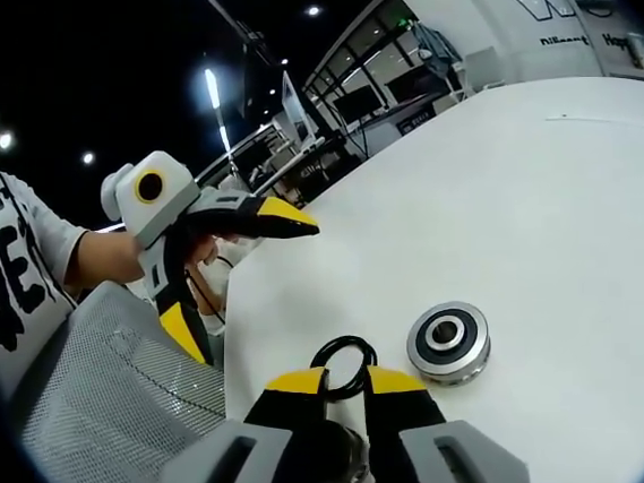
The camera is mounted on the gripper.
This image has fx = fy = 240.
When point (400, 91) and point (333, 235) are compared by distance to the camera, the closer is point (333, 235).
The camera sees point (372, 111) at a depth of 2.4 metres.
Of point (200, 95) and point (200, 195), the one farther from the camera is point (200, 95).
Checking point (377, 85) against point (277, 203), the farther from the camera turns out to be point (377, 85).
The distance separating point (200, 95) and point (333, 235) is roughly 3.8 metres.
